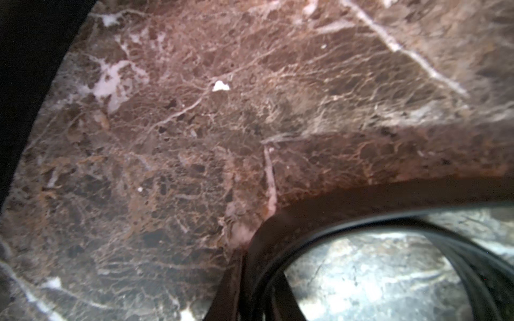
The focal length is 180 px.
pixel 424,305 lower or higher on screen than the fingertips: lower
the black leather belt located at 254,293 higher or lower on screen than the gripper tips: lower
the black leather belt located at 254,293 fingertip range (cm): 3.0
